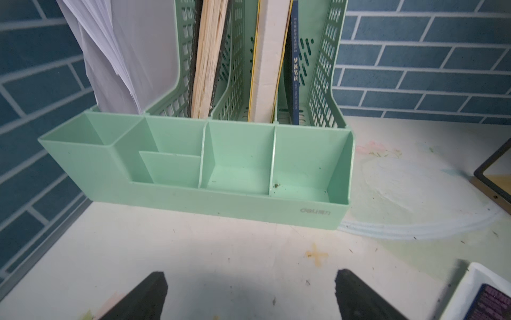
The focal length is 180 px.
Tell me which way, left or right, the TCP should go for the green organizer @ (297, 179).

Right.

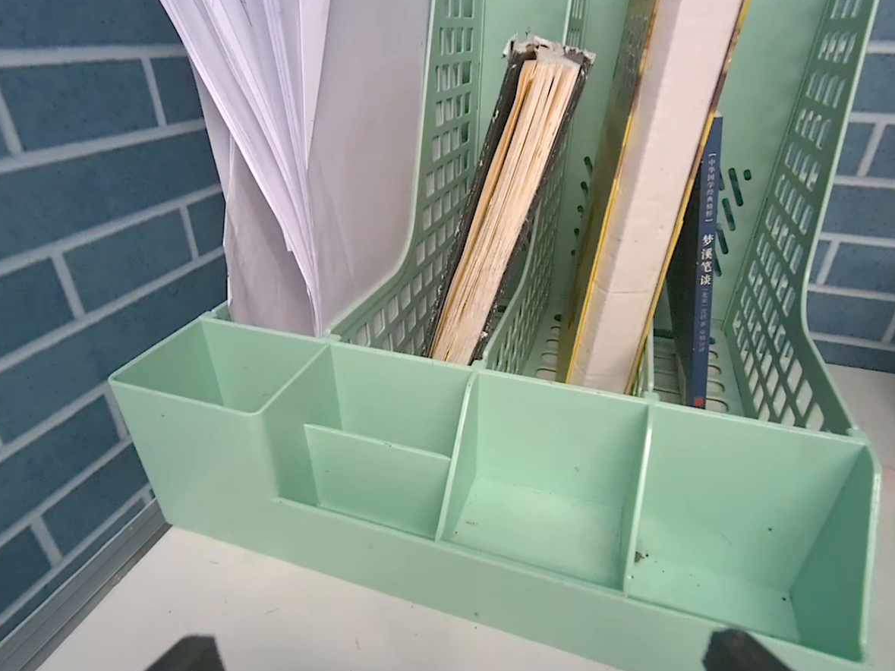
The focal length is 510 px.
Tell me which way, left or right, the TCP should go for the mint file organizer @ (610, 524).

Right.

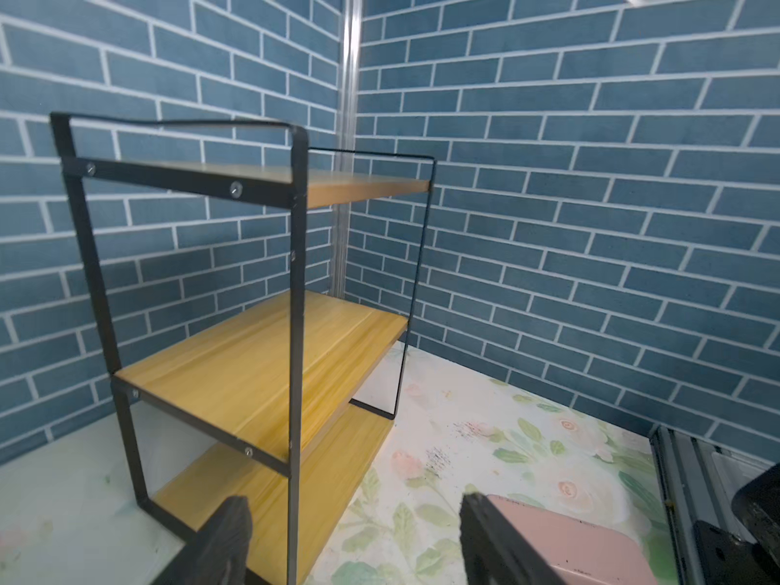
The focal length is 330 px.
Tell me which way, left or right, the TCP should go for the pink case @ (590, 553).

Right.

